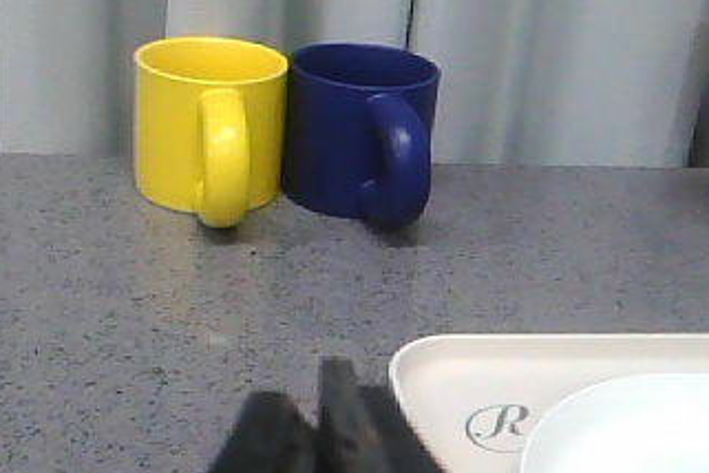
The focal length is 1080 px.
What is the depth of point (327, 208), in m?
0.631
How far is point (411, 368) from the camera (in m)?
0.479
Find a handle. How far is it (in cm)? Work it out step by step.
Location: (392, 197)
Edge pixels: (392, 227), (402, 97)
Size in pixels = √((402 − 392)² + (227 − 97)²) = 130 px
Actual size ≈ 7.1 cm
Depth = focal length × actual size / size in pixels = 1080 × 7.1 / 130 = 59.0 cm
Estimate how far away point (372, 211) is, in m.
0.603
